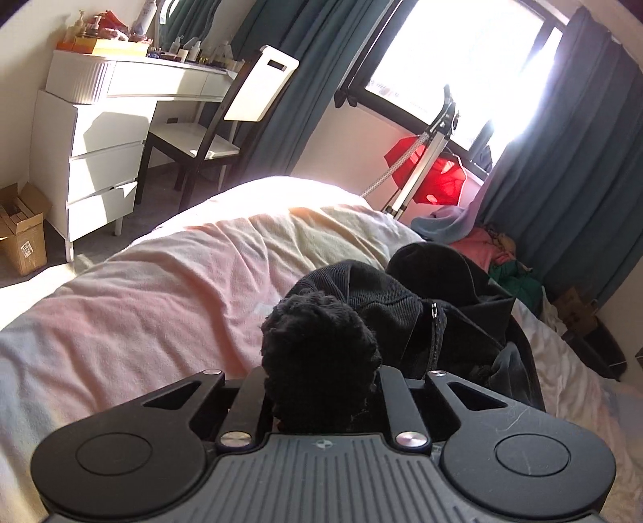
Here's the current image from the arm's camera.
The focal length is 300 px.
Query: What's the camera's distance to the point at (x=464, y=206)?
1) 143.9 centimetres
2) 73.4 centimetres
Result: 1) 143.9 centimetres
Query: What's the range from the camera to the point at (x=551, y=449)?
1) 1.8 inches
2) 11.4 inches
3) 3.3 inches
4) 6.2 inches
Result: 1) 1.8 inches
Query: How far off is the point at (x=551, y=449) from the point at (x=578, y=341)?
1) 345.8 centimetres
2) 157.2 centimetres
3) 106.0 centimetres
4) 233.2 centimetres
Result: 2) 157.2 centimetres
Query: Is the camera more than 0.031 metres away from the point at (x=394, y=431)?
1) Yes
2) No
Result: 1) Yes
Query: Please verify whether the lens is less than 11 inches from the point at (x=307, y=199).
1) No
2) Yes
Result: 1) No
